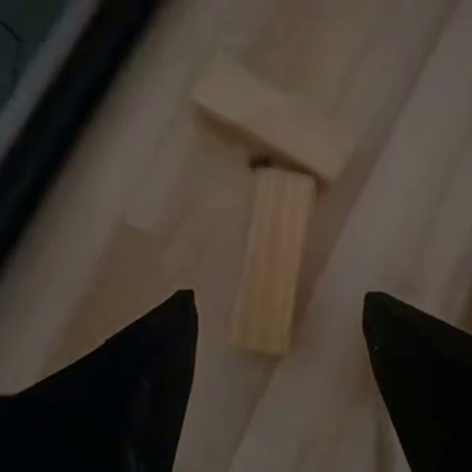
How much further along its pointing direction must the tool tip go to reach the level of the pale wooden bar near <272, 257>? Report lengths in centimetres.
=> 7.6cm
